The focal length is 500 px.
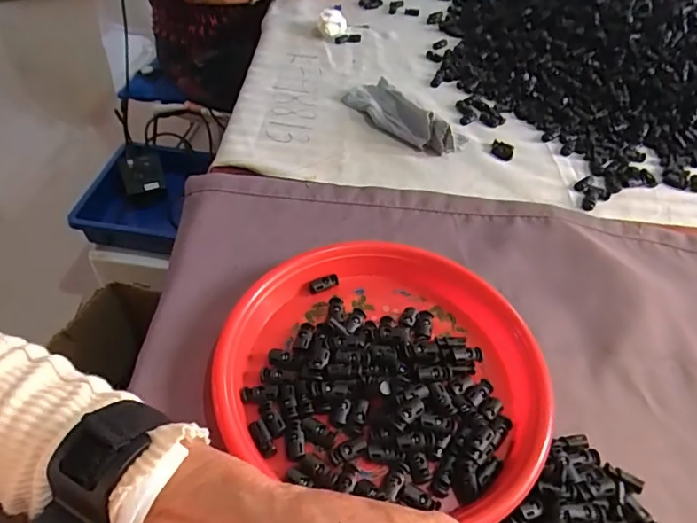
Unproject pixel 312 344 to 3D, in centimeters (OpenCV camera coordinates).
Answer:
(-3.0, 6.9, 41.3)

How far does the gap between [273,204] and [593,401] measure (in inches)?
14.21

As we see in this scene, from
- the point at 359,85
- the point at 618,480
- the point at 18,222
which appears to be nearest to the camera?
the point at 618,480

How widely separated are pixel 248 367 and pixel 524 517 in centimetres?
23.1

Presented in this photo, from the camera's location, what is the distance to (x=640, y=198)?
60.6cm

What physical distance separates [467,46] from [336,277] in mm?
547

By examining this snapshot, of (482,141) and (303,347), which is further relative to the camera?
(482,141)

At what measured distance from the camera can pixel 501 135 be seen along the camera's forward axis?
2.207ft

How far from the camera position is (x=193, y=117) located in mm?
1065

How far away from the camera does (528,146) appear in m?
0.66

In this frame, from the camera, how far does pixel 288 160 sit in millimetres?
594

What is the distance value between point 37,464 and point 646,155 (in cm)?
72.5

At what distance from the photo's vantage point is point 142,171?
95.4 centimetres

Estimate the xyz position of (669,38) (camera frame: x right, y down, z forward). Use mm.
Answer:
(470, -327, 728)

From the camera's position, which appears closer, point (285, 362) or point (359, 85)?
point (285, 362)

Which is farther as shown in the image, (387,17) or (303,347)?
(387,17)

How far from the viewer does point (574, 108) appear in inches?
27.38

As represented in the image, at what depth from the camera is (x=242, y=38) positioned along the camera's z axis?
100.0cm

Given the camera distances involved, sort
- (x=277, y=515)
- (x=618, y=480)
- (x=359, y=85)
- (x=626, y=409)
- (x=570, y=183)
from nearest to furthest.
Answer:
1. (x=277, y=515)
2. (x=618, y=480)
3. (x=626, y=409)
4. (x=570, y=183)
5. (x=359, y=85)

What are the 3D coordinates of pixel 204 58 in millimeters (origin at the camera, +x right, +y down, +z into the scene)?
(-293, -412, 1008)

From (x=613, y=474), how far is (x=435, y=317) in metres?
0.18

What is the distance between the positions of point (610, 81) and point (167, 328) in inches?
27.34

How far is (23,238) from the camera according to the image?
6.304ft
